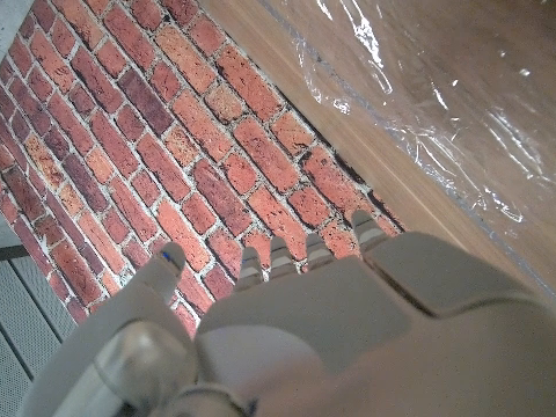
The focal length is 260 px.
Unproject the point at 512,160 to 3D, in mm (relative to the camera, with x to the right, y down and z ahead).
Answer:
(148, -28, 191)

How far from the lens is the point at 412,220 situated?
1.588 feet

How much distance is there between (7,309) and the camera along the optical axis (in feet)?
3.529

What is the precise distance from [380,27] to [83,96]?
0.744 meters

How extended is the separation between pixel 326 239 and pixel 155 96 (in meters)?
0.508

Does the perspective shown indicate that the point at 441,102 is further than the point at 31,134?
No

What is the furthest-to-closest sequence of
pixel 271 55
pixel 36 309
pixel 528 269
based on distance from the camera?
pixel 36 309 > pixel 271 55 > pixel 528 269

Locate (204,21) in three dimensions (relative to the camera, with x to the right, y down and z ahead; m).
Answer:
(-0.173, -0.397, 0.586)

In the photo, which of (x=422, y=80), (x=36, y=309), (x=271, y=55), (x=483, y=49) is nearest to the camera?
(x=483, y=49)

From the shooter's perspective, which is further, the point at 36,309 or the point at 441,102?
the point at 36,309

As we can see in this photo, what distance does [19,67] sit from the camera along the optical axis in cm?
64.8

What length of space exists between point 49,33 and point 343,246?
91.5 centimetres

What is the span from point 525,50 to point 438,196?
0.211m

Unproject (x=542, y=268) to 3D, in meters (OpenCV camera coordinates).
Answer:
(0.229, 0.049, 0.263)

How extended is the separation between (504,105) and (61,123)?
2.877ft

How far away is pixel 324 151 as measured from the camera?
22.43 inches

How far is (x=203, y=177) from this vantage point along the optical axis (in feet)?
1.941

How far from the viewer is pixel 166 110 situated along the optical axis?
1.961 ft

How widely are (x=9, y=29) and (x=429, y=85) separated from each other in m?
1.114

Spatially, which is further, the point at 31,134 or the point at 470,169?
the point at 31,134

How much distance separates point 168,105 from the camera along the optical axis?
0.597 meters

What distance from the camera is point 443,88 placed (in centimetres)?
19.1

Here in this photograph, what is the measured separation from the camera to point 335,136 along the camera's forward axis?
0.488 metres
